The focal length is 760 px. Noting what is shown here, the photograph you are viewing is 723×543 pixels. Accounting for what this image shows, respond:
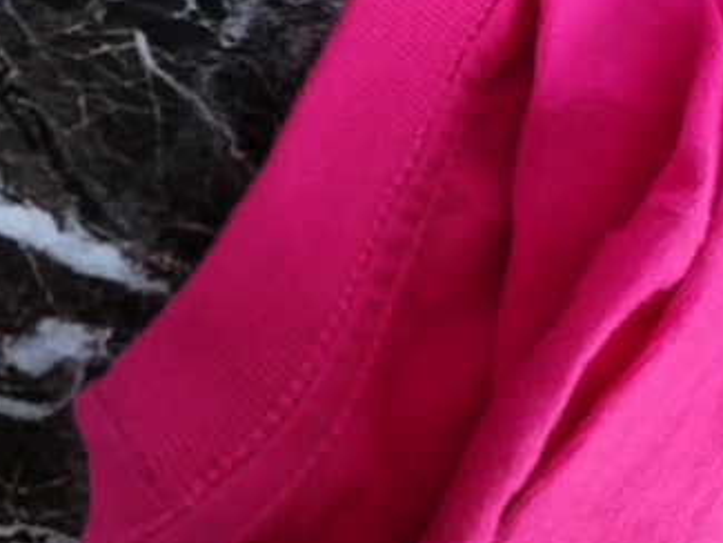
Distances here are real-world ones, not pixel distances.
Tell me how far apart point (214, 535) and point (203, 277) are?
0.031 meters

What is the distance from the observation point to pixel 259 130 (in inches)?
3.71

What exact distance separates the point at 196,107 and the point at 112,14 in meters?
0.015

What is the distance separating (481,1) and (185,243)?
1.92 inches

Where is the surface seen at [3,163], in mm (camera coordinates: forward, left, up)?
(82, 42, 13)

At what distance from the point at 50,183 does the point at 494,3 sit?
0.060m

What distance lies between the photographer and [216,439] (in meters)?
0.088

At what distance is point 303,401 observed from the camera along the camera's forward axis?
0.294ft

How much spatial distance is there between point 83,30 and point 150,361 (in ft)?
0.132

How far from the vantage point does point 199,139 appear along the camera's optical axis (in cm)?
9.1

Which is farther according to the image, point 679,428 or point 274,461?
point 679,428

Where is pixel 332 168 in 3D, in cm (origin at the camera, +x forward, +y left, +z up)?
(9.0, 0.3, 1.2)

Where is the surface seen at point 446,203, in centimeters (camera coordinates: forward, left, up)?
(9.9, -1.1, 0.9)

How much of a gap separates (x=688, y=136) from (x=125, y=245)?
0.074 meters

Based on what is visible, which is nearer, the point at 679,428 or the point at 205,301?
the point at 205,301

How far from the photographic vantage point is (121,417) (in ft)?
0.288

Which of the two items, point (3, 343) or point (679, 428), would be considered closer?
point (3, 343)

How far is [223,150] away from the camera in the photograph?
93mm

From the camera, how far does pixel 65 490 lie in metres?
0.095

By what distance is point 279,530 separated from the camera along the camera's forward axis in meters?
0.091

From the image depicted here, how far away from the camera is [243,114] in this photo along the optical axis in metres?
0.093
